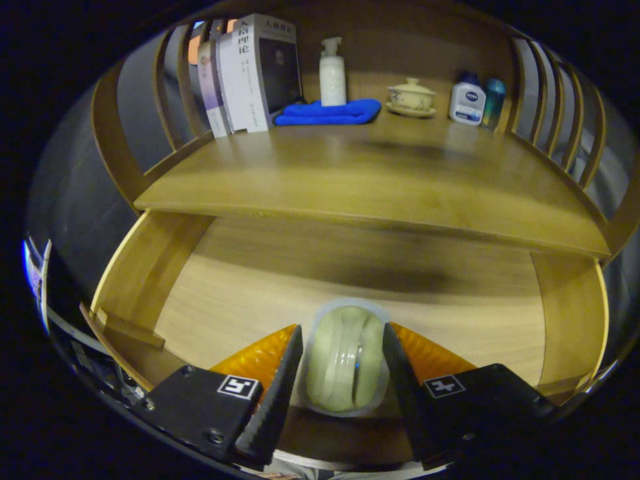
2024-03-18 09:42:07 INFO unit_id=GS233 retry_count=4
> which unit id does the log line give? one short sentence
the unit id is GS233.
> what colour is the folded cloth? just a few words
bright blue
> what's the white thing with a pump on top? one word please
bottle
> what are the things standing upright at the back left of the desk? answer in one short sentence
they're books standing upright.
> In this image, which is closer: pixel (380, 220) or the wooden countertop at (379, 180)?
pixel (380, 220)
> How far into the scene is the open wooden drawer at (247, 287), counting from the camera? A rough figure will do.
roughly 243 mm
